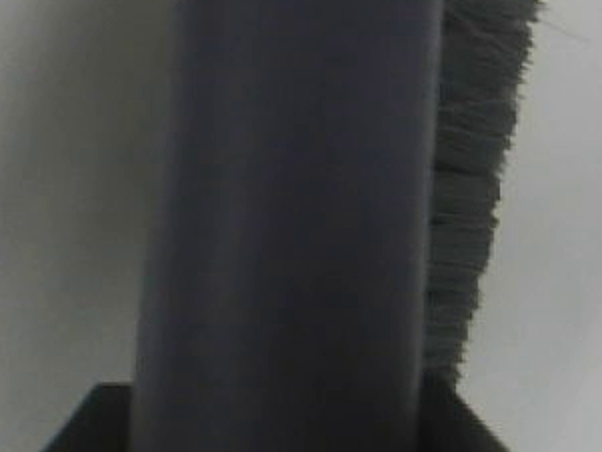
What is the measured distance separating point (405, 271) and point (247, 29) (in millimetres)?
29

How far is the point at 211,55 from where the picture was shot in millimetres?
99

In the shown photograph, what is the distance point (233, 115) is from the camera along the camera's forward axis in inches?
3.82

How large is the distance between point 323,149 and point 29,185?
2.78 inches

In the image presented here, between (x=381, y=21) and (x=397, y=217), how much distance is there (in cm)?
2.0

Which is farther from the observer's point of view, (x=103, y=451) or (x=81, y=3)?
(x=81, y=3)

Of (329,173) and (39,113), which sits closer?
(329,173)

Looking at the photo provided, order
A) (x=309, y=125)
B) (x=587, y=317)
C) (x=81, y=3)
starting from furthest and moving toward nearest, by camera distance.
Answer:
(x=587, y=317) > (x=81, y=3) > (x=309, y=125)

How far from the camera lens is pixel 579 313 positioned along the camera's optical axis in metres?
0.20

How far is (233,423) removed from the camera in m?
0.09

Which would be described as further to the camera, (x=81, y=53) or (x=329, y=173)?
(x=81, y=53)

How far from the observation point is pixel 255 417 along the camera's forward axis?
9.4 centimetres

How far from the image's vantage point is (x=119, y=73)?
0.15 meters

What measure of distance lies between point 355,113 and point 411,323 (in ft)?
0.07

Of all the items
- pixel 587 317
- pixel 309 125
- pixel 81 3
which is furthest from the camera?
pixel 587 317

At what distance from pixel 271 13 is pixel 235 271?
1.00 inches

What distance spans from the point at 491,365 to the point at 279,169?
112mm

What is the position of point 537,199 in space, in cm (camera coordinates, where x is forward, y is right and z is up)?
(19.3, 4.5, 0.5)

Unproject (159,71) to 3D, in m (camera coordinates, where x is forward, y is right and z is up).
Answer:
(0.156, -0.022, 0.024)

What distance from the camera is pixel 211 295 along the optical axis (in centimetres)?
9.6

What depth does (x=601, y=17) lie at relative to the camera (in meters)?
0.19

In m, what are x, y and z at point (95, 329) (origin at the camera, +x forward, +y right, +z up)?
(0.162, -0.033, -0.017)

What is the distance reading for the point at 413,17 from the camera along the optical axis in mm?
103
